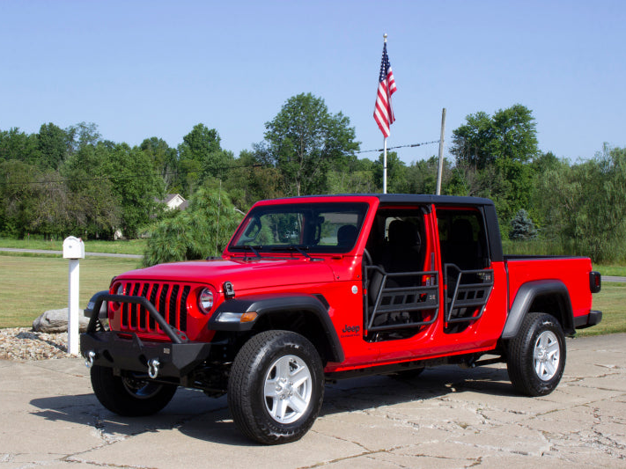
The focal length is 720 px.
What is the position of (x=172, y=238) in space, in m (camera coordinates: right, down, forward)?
(-3.97, 0.10, 20.18)

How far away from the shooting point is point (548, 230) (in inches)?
1940

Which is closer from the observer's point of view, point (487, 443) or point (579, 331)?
point (487, 443)

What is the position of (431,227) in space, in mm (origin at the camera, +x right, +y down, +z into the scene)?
(1117, -66, 6736)

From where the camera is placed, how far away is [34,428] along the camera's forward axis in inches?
227

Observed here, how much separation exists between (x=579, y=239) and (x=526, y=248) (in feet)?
11.3

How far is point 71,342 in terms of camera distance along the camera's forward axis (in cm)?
947

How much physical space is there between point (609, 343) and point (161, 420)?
7.58 metres

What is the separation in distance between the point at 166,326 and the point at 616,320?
11564 mm

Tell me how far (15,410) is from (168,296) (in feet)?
7.23

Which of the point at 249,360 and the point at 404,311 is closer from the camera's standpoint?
the point at 249,360

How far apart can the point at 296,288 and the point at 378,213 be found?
1551 mm

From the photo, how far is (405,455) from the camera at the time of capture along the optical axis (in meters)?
5.04

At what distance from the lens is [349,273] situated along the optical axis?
19.4 feet

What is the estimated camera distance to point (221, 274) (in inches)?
211

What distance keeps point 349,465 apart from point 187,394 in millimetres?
3074

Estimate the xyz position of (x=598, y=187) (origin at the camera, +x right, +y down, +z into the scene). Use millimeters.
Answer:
(18887, -3090, 47472)

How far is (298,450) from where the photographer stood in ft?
16.9

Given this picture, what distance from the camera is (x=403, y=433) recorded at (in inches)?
224

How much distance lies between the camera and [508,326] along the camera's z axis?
23.1 feet

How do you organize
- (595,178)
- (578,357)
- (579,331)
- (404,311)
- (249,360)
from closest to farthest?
1. (249,360)
2. (404,311)
3. (578,357)
4. (579,331)
5. (595,178)

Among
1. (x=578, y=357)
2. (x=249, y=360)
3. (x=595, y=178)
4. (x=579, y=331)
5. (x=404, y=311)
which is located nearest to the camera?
(x=249, y=360)

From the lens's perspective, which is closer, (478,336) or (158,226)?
(478,336)
